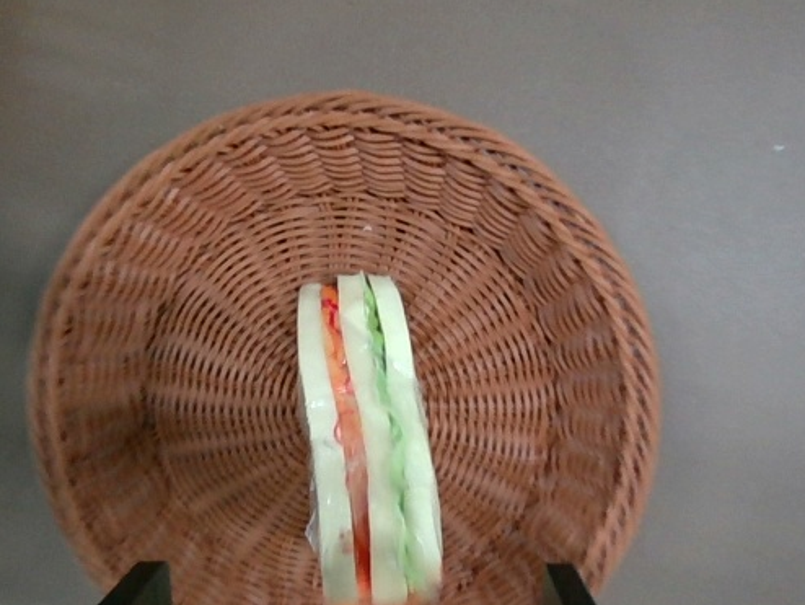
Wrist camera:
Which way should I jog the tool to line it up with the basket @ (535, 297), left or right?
Right for the basket @ (535, 297).

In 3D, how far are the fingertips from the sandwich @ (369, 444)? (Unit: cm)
I'd put it at 9 cm.

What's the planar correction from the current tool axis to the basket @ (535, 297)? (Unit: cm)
It's 8 cm to the right and 6 cm up.

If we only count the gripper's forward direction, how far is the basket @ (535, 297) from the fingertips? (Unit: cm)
17 cm.

